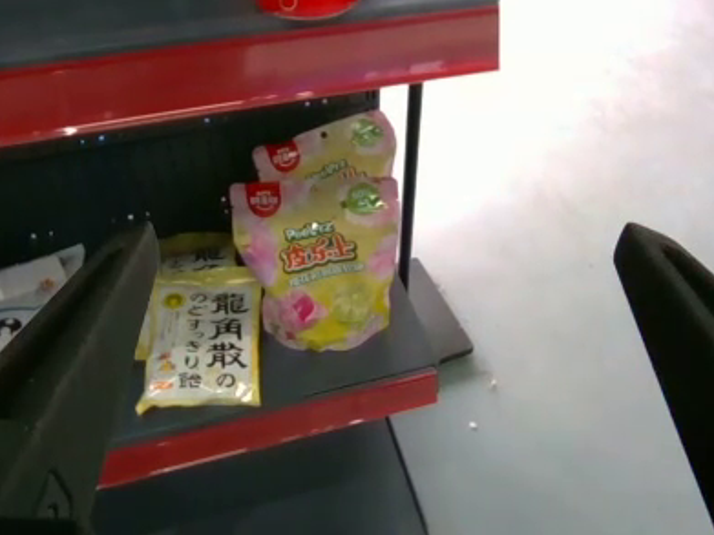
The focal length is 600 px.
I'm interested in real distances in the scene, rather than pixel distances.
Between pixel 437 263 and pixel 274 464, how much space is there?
767 mm

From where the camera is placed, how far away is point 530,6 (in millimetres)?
2536

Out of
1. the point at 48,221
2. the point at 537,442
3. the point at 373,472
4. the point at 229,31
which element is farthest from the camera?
the point at 537,442

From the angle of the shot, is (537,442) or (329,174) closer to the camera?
(329,174)

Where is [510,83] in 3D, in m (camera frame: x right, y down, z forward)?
(0.551, -0.665, 2.166)

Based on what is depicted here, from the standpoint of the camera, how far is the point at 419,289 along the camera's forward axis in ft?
4.876

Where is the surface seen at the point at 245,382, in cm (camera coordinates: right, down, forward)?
(-12.2, 12.6, 65.3)

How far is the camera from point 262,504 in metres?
1.002

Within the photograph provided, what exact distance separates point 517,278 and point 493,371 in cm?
30.5

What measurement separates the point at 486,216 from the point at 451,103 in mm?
538

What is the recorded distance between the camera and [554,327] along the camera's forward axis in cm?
150.2

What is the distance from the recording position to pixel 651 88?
7.125 feet

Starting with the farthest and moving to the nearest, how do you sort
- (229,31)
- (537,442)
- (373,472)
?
(537,442) → (373,472) → (229,31)

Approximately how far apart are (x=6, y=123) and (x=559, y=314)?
4.616 feet

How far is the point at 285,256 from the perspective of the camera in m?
0.626

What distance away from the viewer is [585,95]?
213.3 cm

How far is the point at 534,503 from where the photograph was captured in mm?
1215

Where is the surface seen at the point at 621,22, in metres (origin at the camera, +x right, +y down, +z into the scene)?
(1.085, -1.006, 2.476)

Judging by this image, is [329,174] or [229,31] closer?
[229,31]

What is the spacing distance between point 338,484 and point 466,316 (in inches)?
24.65

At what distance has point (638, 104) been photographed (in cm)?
211.5

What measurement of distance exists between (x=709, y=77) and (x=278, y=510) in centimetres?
218.9

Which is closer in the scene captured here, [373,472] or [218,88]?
[218,88]
